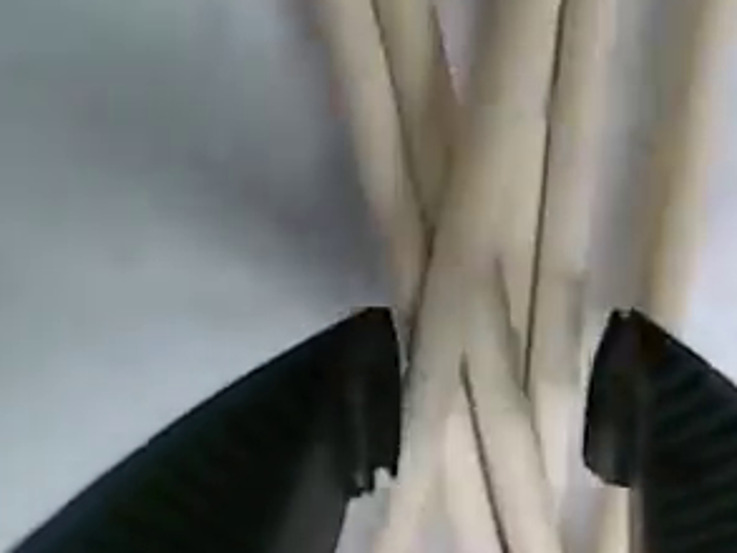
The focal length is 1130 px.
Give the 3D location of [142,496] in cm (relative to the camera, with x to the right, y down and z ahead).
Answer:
(-2.0, 1.9, 10.4)

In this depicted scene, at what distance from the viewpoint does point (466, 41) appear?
4.81 inches

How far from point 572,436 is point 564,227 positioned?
2.5 cm

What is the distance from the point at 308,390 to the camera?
11.6cm

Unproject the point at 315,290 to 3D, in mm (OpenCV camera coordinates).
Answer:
(-6, 2, 131)

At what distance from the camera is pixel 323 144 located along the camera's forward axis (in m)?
0.126

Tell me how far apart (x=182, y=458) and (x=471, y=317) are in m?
0.034

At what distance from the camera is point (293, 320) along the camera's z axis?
0.436ft

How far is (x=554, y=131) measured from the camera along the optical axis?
0.122 meters

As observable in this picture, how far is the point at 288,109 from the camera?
0.125 meters

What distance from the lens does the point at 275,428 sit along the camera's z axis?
112mm

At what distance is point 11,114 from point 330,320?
42 millimetres

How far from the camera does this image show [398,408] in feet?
0.414

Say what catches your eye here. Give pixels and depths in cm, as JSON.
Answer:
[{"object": "wooden chopsticks", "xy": [484, 66], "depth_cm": 12.0}]
